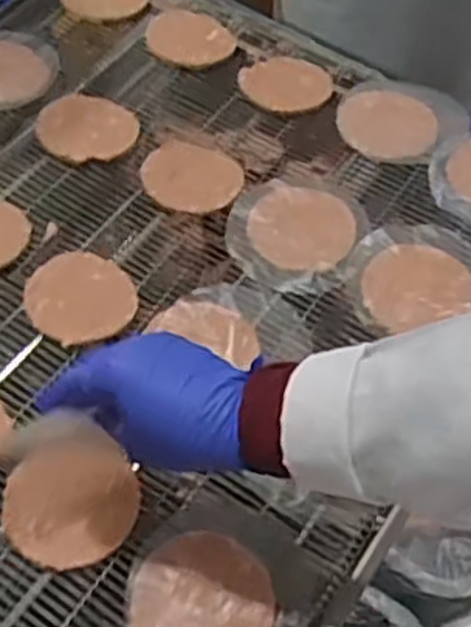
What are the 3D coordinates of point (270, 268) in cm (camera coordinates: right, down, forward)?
(3.0, -3.8, 72.2)

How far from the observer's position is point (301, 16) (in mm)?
1304

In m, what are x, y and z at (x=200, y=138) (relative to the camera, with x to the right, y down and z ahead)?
(-0.032, -0.165, 0.814)

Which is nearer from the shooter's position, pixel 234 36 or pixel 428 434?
pixel 428 434

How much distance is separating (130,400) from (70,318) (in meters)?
0.198

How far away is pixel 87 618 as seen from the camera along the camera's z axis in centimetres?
59.0

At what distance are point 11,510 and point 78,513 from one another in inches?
1.82

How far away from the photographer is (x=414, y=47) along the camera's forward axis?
51.01 inches

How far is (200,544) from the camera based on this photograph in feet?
1.945

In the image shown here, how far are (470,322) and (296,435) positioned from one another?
0.355ft

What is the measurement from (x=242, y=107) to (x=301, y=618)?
48.5 centimetres

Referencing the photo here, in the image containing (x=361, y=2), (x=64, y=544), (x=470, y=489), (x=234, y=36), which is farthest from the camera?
(x=361, y=2)

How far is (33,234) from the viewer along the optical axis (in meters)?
0.748

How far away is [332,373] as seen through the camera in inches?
18.49

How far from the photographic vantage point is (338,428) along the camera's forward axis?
0.449 metres

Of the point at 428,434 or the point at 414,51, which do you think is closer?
the point at 428,434

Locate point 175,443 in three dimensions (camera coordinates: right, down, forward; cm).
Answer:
(-3.4, 7.6, 50.7)

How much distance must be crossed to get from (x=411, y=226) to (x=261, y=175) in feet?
0.469

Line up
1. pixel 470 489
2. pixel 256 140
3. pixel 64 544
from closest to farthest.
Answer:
pixel 470 489, pixel 64 544, pixel 256 140

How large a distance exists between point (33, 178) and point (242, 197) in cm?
18.9

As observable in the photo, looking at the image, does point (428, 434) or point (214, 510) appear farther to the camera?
point (214, 510)

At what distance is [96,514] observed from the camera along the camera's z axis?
0.604m

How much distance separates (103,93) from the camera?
0.835 metres
